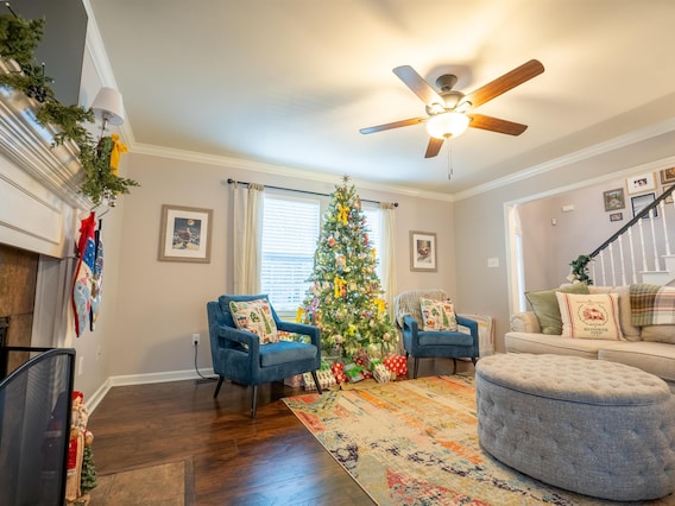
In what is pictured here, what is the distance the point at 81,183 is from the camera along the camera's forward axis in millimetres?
1780

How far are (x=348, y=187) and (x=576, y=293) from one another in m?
2.92

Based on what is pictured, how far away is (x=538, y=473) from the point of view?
5.12ft

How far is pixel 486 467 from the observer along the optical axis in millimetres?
1721

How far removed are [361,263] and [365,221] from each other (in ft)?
1.73

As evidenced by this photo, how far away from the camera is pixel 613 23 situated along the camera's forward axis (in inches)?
72.9

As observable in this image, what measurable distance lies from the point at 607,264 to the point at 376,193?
3.46 m

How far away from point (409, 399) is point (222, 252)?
2.51 meters

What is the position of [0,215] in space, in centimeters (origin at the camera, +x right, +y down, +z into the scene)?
(-115, -13, 113)

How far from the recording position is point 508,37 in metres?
1.98

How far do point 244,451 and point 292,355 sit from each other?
2.96ft

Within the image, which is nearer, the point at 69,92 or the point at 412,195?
the point at 69,92

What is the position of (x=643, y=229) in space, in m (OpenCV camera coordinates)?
(4.15, -0.31, 4.34)

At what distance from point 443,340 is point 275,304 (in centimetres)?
199

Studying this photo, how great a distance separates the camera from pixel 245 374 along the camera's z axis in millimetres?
2567

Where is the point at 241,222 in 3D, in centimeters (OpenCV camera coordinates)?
(-109, -35, 374)

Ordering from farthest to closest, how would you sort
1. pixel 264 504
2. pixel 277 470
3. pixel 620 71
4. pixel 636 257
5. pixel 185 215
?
1. pixel 636 257
2. pixel 185 215
3. pixel 620 71
4. pixel 277 470
5. pixel 264 504

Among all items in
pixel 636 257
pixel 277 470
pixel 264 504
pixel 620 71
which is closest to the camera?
pixel 264 504

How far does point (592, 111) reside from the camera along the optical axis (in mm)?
2747

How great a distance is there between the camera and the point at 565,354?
2.77m

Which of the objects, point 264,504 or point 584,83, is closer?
point 264,504

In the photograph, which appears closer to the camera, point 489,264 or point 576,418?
point 576,418

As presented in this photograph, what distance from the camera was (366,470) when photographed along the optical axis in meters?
1.71
